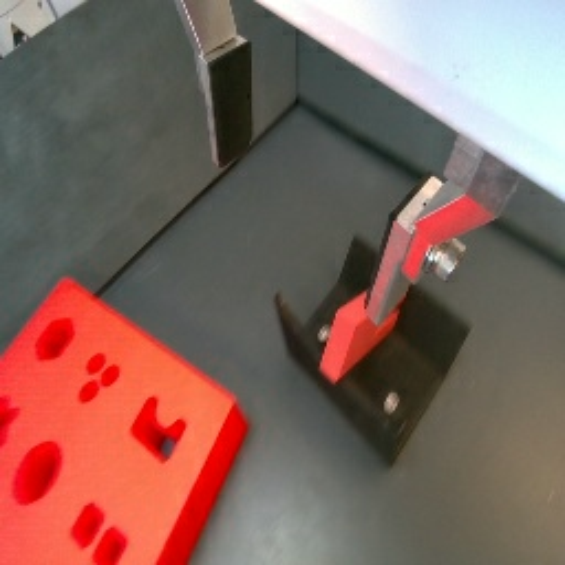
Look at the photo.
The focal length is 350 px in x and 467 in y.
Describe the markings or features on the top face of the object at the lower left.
holes of various shapes

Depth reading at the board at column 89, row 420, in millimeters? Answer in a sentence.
Along the camera's viewing axis, the board at column 89, row 420 is 289 millimeters out.

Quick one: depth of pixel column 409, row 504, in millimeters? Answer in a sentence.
Seen from the camera, pixel column 409, row 504 lies at a depth of 266 millimeters.

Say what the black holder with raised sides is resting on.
the dark grey floor surface

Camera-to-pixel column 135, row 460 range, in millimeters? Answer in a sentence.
Measured from the camera, pixel column 135, row 460 is 267 millimeters away.

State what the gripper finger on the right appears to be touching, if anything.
a red piece

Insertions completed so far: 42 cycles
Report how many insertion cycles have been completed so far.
42 insertion cycles have been completed so far.

